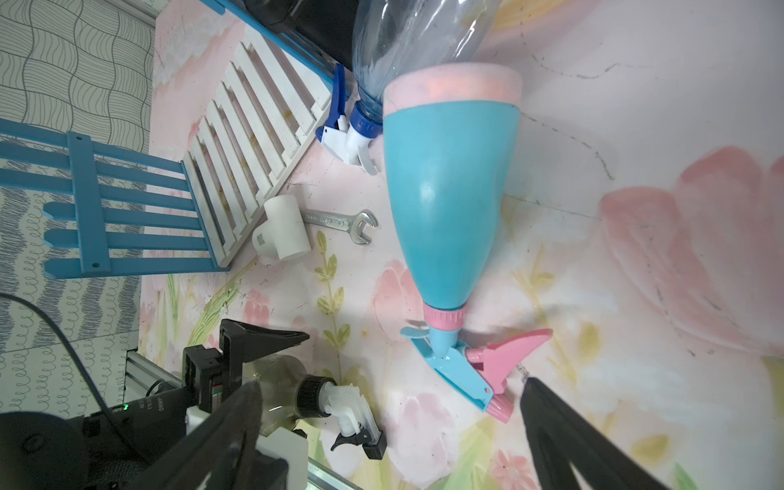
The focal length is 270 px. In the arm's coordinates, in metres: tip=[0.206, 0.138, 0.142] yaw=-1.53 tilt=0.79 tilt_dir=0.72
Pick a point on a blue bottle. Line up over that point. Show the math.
Blue bottle: at (445, 191)
Where the gripper would land: (485, 330)
Error right in the picture ~ 0.000 m
Error up in the picture ~ 0.082 m
Picture right, in the arm's axes = (cos(yaw), sin(yaw)) = (cos(-1.53), sin(-1.53)) = (0.041, -0.999)
Picture up, in the arm's axes = (-sin(yaw), cos(yaw)) = (0.999, 0.041)
Move = error right * picture right + error up * picture up = 0.000 * (0.041, -0.999) + 0.082 * (0.999, 0.041) = (0.082, 0.003) m
New position = tip + move = (0.206, 0.138) + (0.082, 0.003) = (0.288, 0.141) m
Length of the move = sqrt(0.082**2 + 0.003**2) = 0.082 m
Lined up before moving (within 0.02 m)? 0.082 >= 0.02, so no
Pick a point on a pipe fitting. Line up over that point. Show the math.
Pipe fitting: at (282, 229)
Where the gripper would land: (485, 330)
Error right in the picture ~ -0.193 m
Error up in the picture ~ 0.083 m
Picture right, in the arm's axes = (cos(yaw), sin(yaw)) = (cos(-1.53), sin(-1.53)) = (0.041, -0.999)
Picture up, in the arm's axes = (-sin(yaw), cos(yaw)) = (0.999, 0.041)
Move = error right * picture right + error up * picture up = -0.193 * (0.041, -0.999) + 0.083 * (0.999, 0.041) = (0.075, 0.196) m
New position = tip + move = (0.206, 0.138) + (0.075, 0.196) = (0.281, 0.334) m
Length of the move = sqrt(0.075**2 + 0.196**2) = 0.210 m
Lined up before moving (within 0.02 m)? 0.210 >= 0.02, so no
